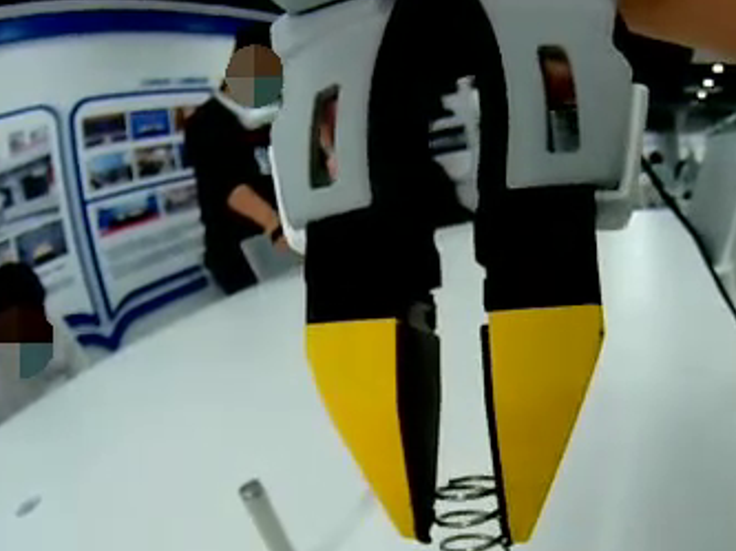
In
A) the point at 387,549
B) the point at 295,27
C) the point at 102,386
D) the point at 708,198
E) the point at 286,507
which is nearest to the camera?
the point at 295,27

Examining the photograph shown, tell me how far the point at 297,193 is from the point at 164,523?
28.0 cm

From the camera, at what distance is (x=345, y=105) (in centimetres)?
10.1

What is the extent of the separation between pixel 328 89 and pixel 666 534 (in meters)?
0.22

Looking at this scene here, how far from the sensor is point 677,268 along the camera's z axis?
0.59 meters

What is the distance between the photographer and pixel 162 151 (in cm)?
236.6

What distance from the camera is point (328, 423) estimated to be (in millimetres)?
362

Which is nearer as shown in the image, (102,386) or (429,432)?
(429,432)

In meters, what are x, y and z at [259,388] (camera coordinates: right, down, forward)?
(-0.120, 0.116, 0.490)

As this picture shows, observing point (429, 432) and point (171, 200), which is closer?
point (429, 432)

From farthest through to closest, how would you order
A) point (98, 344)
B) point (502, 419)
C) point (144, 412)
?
point (98, 344) > point (144, 412) > point (502, 419)

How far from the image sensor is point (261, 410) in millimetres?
427

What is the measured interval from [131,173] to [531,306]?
2556 mm

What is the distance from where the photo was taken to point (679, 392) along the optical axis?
26.9 cm

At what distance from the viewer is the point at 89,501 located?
0.33 metres

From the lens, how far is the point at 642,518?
0.558ft

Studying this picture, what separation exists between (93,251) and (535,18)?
2380 millimetres

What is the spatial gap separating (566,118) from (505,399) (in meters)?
0.06

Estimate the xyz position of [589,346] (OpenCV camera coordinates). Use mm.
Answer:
(37, 11, 72)

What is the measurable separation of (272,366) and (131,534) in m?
0.30

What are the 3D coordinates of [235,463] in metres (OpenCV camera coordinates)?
(-0.109, 0.138, 0.335)

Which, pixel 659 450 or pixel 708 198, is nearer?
pixel 659 450

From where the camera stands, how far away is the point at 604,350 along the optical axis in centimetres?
37.0
